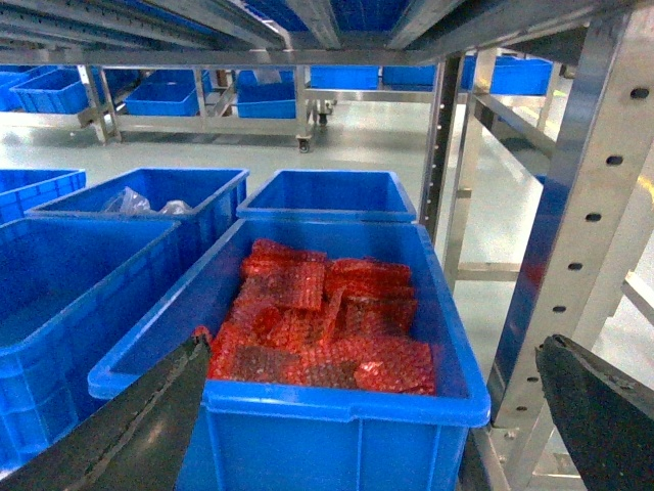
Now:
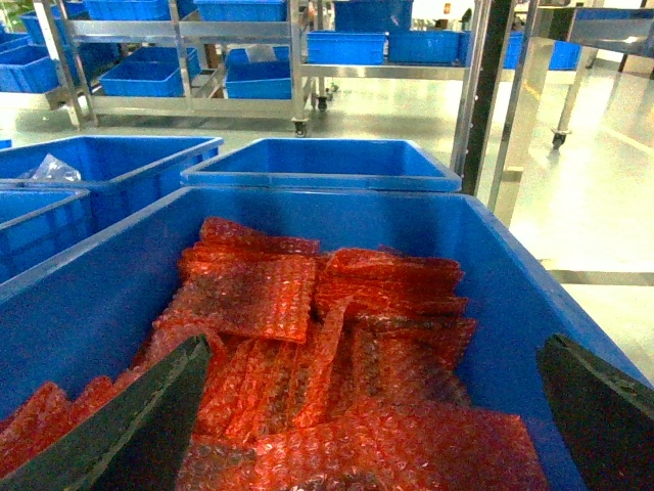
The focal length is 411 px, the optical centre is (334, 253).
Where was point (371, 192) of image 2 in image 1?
[359, 222]
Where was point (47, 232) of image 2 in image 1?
[162, 250]
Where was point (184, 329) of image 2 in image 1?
[253, 304]
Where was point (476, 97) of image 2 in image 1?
[436, 147]
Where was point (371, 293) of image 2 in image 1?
[357, 284]
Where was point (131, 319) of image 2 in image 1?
[222, 299]
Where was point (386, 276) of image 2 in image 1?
[366, 275]
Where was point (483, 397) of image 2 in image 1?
[418, 341]
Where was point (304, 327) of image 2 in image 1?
[319, 303]
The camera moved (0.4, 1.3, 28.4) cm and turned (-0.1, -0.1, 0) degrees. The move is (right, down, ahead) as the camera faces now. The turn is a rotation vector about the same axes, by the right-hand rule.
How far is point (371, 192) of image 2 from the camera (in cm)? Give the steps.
Match in image 1: (359, 222)
Lens distortion: small
Corrected for the turn = (359, 222) rotated by (0.1, 0.1, 0) degrees = (360, 221)
Parallax in y = 221 - 192 = 29 px
Pixels from centre = 221 - 253 = -32 px
Depth = (focal length · move down - pixels from centre · move ahead) / parallax = (411 · 1.3 - (-32) · 28.4) / 29 = (534.3 - (-908.8)) / 29 = 1443.1 / 29 = 49.8 cm
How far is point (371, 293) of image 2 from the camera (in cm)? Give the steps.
Match in image 1: (357, 284)
Lens distortion: small
Corrected for the turn = (357, 284) rotated by (0.1, 0.1, 0) degrees = (358, 283)
Parallax in x = 358 - 371 = -13 px
Pixels from centre = 358 - 334 = 24 px
Depth = (focal length · move right - pixels from centre · move ahead) / parallax = (411 · 0.4 - 24 · 28.4) / (-13) = (164.4 - 681.6) / (-13) = -517.2 / (-13) = 39.8 cm
